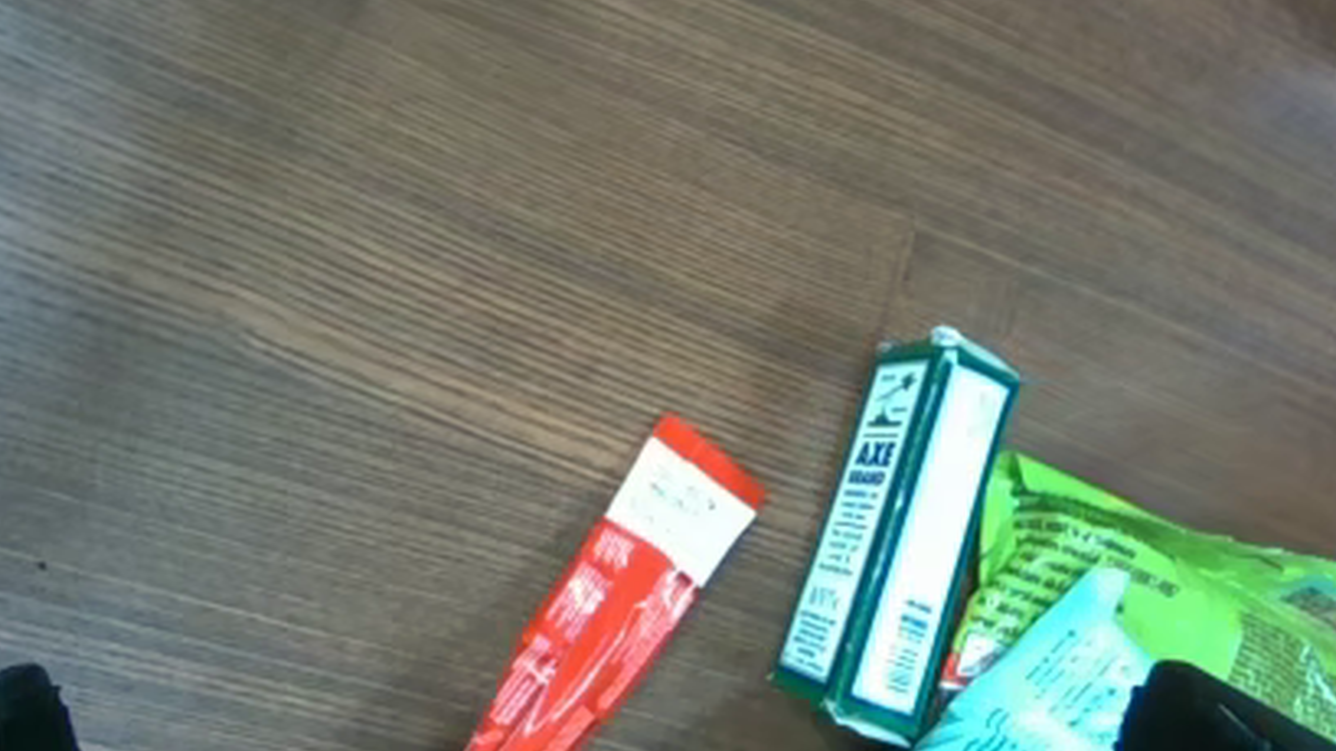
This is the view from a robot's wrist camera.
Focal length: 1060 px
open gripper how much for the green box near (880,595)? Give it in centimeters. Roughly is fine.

roughly 4 centimeters

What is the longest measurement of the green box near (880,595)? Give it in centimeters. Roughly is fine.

roughly 10 centimeters

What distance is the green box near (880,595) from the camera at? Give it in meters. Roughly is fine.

roughly 0.25 meters

